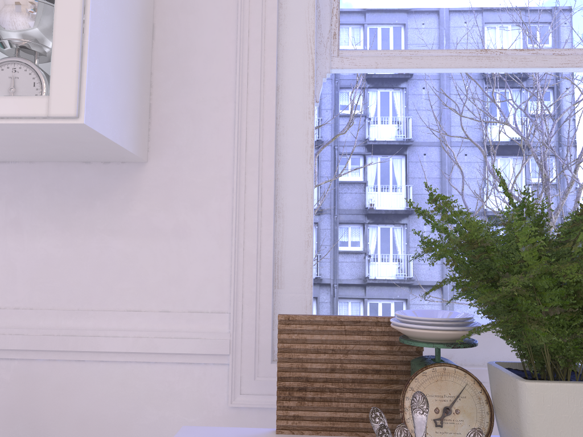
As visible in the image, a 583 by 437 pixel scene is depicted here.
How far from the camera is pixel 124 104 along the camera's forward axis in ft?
4.04

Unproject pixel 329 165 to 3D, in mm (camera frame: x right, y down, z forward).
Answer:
(362, -502, 4757)

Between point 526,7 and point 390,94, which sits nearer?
point 526,7

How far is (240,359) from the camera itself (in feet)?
4.36

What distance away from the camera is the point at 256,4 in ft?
4.66

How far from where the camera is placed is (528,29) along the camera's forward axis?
153 cm

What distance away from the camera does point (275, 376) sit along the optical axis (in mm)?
1330

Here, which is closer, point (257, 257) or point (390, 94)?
point (257, 257)

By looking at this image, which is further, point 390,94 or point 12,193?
point 390,94

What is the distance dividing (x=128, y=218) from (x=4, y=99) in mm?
461

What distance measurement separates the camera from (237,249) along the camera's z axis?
1.35m

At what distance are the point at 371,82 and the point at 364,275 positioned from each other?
182 cm

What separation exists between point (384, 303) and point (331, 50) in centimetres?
340

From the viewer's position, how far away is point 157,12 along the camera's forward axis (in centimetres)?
144

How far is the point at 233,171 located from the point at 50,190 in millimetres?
516

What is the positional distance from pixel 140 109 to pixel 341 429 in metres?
0.93

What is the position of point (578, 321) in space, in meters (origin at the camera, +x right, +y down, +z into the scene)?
(0.42, 0.15, 0.74)

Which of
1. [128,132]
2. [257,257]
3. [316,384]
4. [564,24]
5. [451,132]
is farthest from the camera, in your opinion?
[451,132]

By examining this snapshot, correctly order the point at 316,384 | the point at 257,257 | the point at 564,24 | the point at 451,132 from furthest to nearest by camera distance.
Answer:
1. the point at 451,132
2. the point at 564,24
3. the point at 257,257
4. the point at 316,384

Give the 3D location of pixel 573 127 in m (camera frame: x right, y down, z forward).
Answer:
(2.61, -0.85, 4.68)

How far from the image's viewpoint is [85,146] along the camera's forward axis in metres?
1.22

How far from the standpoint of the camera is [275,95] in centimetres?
141

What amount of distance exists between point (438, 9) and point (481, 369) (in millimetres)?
1062
